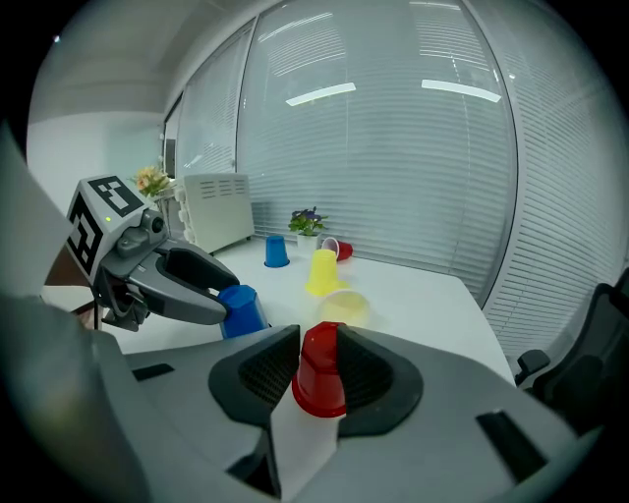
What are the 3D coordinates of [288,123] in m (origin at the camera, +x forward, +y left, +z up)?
(0.464, 0.103, 0.490)

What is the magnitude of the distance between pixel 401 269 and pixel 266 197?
1.905ft

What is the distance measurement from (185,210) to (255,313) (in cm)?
41.7

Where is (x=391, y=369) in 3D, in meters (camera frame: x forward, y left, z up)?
(0.049, -0.033, -0.051)

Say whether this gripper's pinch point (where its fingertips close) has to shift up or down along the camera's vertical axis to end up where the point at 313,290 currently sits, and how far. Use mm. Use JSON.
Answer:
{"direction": "down", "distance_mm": 26}

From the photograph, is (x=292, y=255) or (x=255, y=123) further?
(x=255, y=123)

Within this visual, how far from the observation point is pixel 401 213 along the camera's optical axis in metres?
0.398

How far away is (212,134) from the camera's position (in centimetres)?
65.7

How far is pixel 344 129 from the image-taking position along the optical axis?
0.395 m

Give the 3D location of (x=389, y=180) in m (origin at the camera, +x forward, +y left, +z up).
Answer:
(0.386, -0.218, 0.207)

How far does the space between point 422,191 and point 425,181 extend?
29mm

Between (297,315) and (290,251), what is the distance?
12.00 inches

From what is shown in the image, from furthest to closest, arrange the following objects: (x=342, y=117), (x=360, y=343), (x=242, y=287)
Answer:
1. (x=342, y=117)
2. (x=242, y=287)
3. (x=360, y=343)

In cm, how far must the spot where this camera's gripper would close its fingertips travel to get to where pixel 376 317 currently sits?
17.3

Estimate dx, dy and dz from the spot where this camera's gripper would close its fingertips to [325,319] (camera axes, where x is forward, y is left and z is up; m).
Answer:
(0.086, -0.021, -0.042)

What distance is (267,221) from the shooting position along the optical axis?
0.642 meters

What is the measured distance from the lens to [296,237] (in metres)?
0.594

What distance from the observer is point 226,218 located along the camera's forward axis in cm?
46.5

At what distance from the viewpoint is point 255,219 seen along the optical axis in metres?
0.677

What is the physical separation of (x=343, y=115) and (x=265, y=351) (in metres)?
0.595

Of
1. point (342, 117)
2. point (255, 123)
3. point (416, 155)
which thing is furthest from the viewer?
point (255, 123)

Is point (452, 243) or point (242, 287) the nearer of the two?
point (242, 287)

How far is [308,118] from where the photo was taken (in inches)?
16.89

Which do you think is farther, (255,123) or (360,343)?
(255,123)

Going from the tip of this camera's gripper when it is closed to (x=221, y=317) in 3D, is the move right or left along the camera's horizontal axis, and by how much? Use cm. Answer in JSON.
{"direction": "left", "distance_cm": 8.3}

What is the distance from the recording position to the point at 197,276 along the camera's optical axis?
16.1 centimetres

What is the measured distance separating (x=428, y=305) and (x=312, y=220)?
36.3cm
